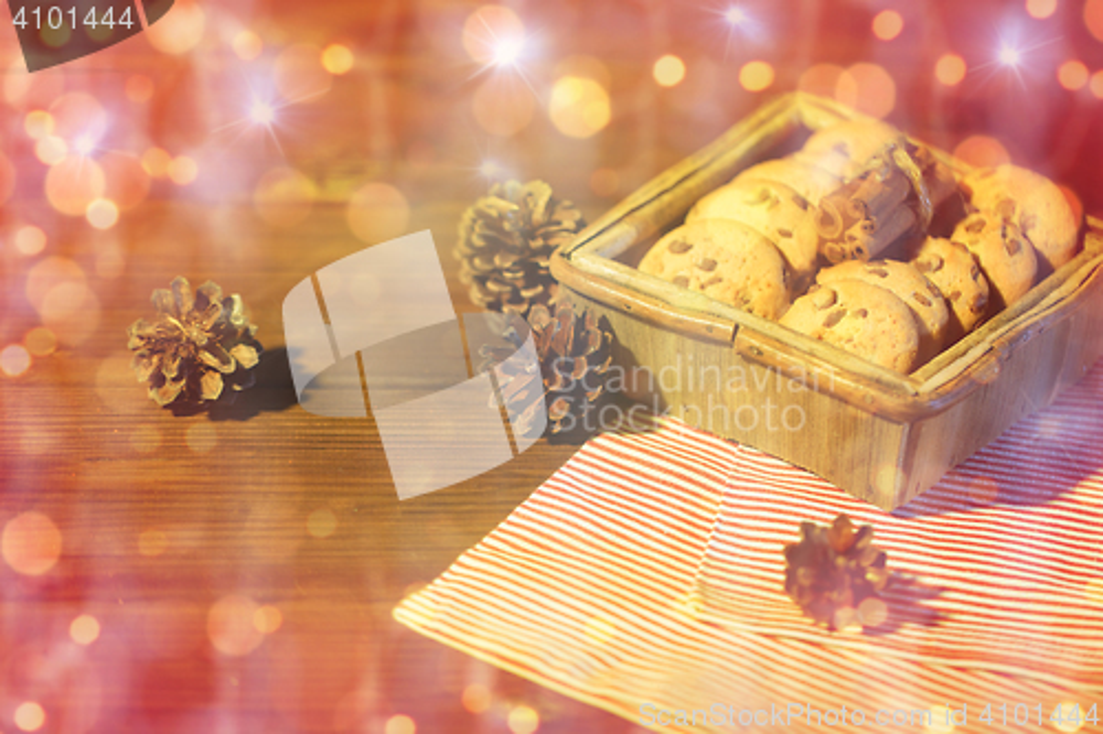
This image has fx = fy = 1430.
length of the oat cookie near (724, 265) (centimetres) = 6
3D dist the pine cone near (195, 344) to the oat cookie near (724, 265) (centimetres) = 23
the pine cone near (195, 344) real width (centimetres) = 5
